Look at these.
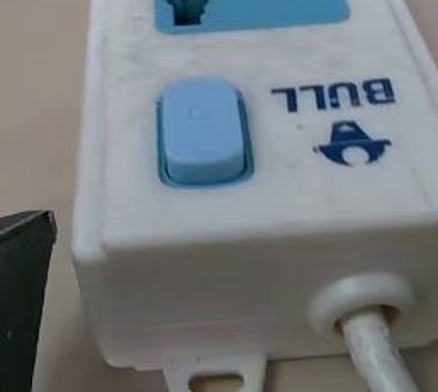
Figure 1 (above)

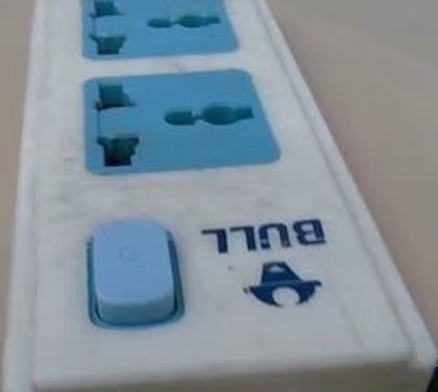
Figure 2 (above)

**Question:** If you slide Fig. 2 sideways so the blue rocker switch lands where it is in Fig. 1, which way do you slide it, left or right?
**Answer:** Right

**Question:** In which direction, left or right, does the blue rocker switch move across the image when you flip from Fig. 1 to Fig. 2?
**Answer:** Left

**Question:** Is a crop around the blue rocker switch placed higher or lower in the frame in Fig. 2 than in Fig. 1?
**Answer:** Lower

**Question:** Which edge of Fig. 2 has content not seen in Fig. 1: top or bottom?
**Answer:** Top

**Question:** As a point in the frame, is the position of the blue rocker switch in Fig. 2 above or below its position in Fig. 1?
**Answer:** Below

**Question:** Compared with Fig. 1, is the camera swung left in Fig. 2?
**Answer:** No

